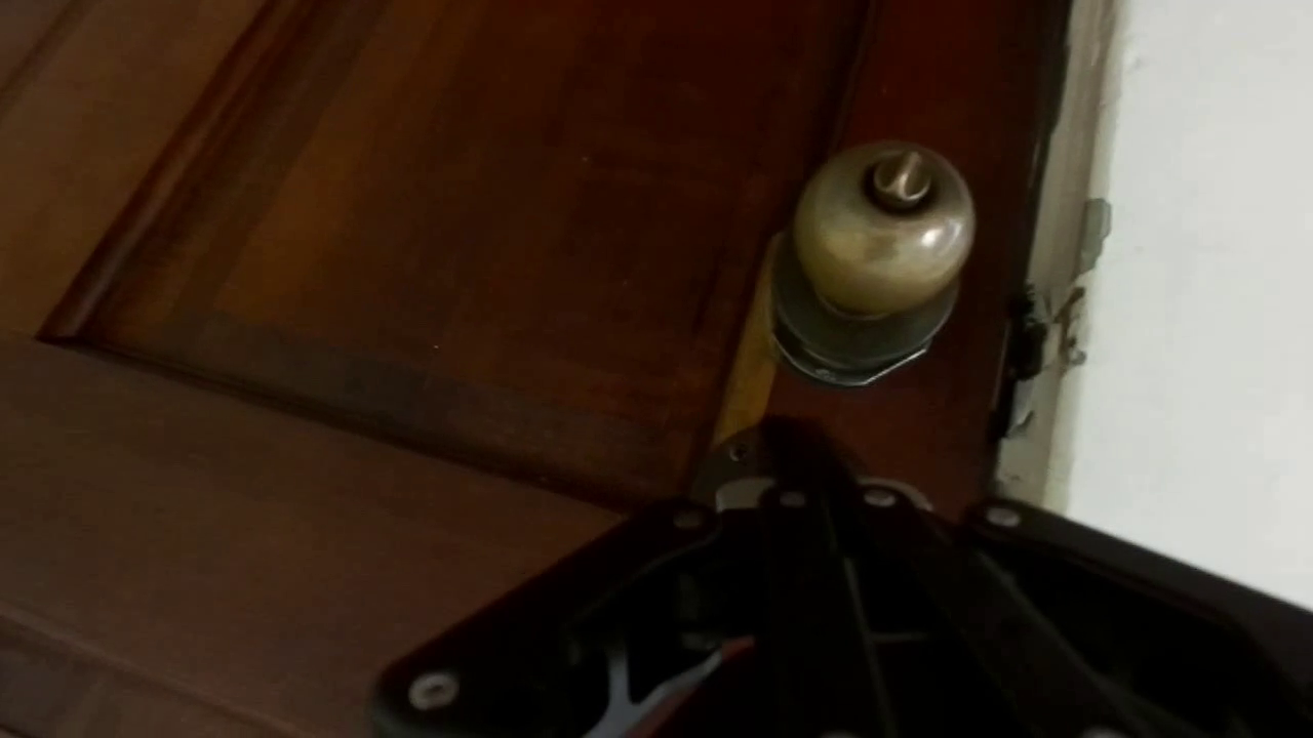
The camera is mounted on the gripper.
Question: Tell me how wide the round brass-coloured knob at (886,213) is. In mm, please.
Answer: 50 mm wide.

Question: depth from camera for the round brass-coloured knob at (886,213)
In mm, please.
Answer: It's 210 mm away.

